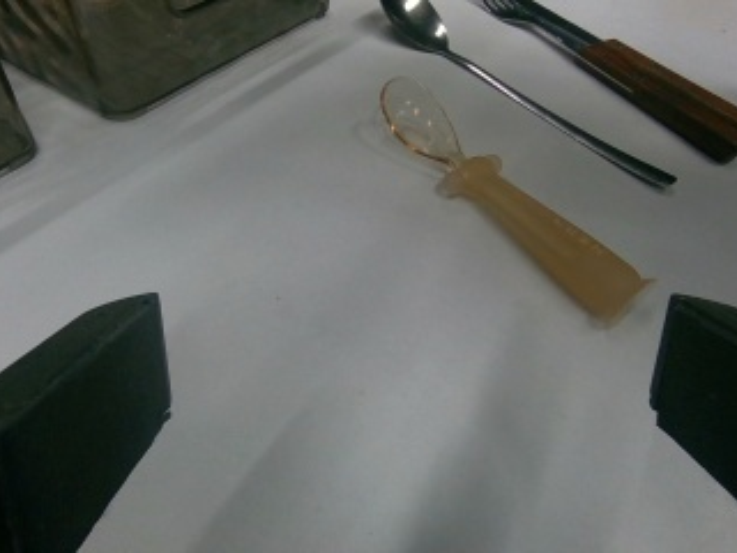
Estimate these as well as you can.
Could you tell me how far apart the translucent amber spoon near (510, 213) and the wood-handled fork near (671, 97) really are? Approximately 5.2 in
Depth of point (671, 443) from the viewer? Approximately 5.5 in
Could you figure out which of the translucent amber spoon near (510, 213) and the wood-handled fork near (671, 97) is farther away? The wood-handled fork
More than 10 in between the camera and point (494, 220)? No
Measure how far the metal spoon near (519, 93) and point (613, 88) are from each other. Approximately 2.2 in
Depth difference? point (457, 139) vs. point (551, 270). Approximately 2.0 in
